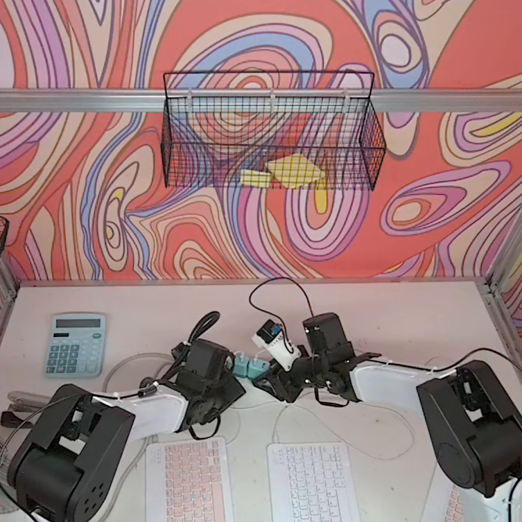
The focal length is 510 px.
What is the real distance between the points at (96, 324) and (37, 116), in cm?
42.7
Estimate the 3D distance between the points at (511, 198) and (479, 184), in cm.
8.7
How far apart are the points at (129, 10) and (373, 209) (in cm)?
62.3
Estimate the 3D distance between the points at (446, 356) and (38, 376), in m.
0.867
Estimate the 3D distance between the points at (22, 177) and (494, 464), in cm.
98.8
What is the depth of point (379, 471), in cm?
92.7
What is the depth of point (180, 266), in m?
1.243
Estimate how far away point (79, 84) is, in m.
0.912
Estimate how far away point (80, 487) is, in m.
0.510
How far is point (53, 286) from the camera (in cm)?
125.4
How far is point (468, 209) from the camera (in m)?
1.122
